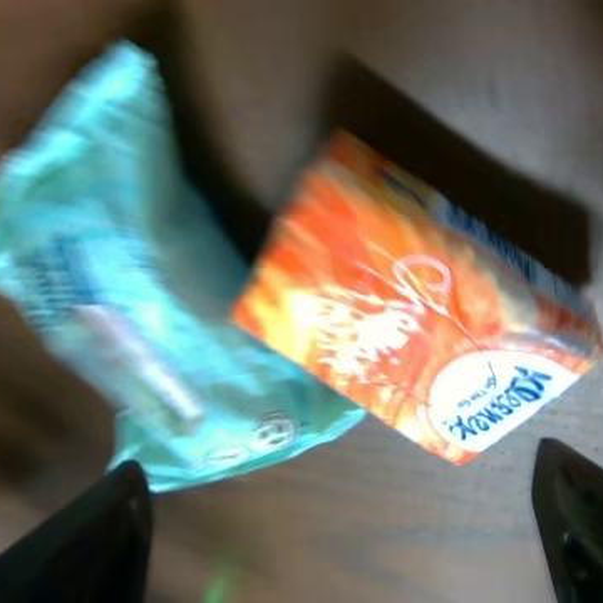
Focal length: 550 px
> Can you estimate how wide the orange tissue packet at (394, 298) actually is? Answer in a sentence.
Side to side, the width of the orange tissue packet at (394, 298) is about 7.0 cm.
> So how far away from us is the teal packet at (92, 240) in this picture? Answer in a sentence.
Seen from the camera, the teal packet at (92, 240) lies at a depth of 12.4 cm.
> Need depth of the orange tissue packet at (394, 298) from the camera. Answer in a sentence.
The orange tissue packet at (394, 298) has a depth from the camera of 11.8 cm.
